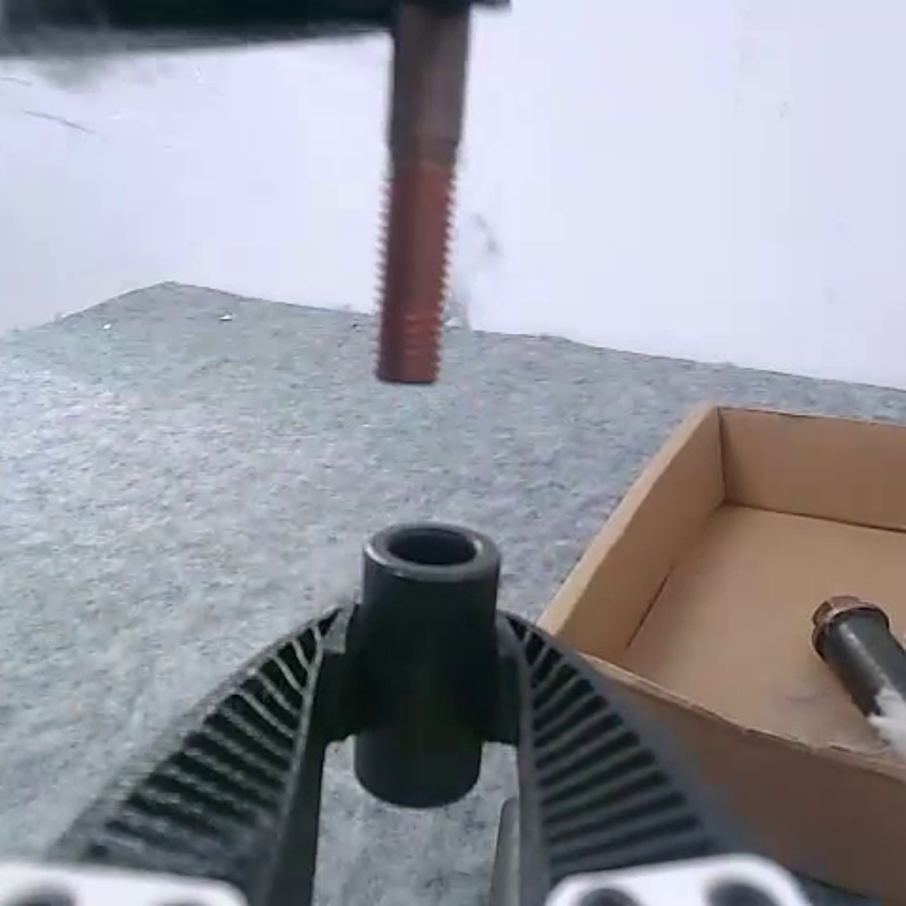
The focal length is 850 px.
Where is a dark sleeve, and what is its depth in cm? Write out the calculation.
Position in the image: (431, 586)
Edge pixels: (419, 807), (423, 522)
Span in the image = √((423 − 419)² + (807 − 522)²) = 285 px
Real span ≈ 3.9 cm
Depth = focal length × real span ÷ span in the image = 850 × 3.9 ÷ 285 = 11.6 cm
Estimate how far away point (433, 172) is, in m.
0.105
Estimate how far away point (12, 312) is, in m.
0.863
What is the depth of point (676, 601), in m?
0.271
